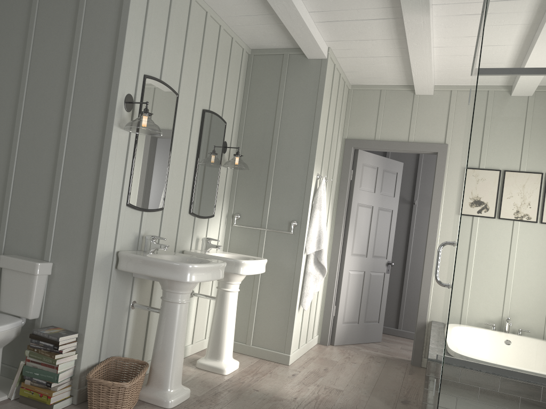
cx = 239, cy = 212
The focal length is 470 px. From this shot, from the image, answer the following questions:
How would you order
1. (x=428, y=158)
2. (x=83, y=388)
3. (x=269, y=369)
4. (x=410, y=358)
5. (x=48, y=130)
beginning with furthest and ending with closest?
(x=428, y=158) > (x=410, y=358) > (x=269, y=369) > (x=48, y=130) > (x=83, y=388)

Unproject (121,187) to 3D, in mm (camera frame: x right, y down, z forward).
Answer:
(-730, -152, 2900)

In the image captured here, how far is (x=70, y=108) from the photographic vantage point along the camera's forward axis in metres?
2.90

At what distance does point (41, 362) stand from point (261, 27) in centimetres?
296

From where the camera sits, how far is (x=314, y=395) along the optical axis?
11.2 ft

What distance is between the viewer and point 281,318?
4.11 m

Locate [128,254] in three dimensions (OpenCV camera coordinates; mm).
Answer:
(-676, 260, 2850)

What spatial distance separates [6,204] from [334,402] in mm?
2589

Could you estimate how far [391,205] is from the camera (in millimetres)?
5401

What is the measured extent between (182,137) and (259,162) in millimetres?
1011

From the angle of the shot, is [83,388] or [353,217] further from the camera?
[353,217]

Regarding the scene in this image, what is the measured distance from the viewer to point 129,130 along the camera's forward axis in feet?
9.42

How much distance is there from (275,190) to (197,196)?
80 cm

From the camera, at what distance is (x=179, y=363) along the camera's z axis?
297 centimetres

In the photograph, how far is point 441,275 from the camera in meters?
4.58

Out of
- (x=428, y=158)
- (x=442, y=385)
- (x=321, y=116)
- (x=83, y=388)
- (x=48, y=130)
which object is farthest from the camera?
(x=428, y=158)

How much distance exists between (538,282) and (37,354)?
2.47 metres

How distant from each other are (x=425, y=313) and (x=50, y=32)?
158 inches

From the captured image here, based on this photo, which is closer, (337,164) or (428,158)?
(337,164)

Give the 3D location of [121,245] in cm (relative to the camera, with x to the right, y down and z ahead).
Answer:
(-74, 21, 297)

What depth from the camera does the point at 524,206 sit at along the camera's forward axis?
1.84 m

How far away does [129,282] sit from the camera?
3085 millimetres

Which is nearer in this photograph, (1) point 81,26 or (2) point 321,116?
(1) point 81,26
